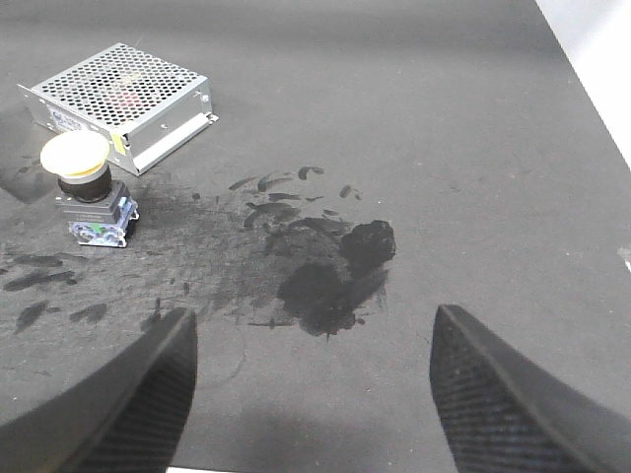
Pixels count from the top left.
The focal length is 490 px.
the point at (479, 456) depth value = 9 centimetres
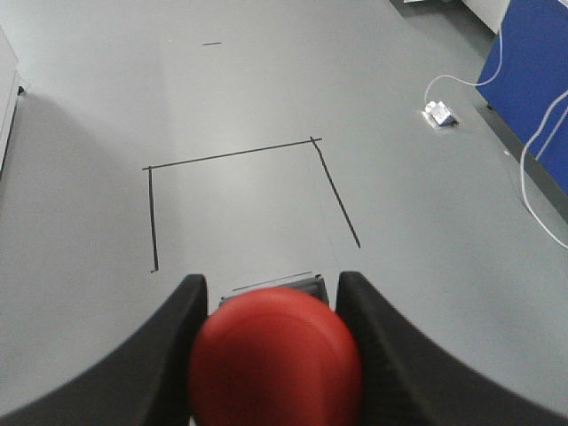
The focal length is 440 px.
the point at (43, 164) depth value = 158 centimetres
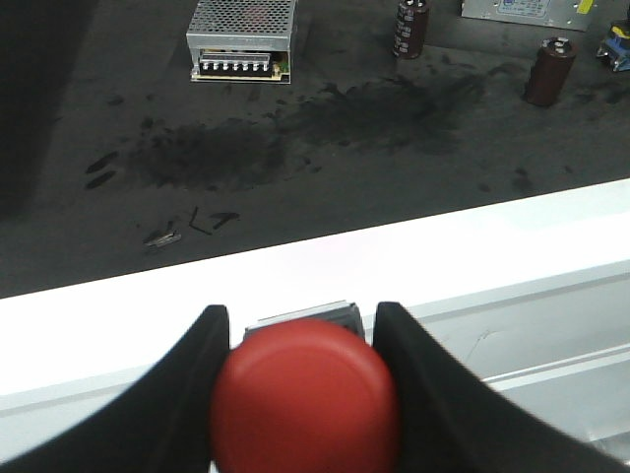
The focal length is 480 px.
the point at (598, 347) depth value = 44 centimetres
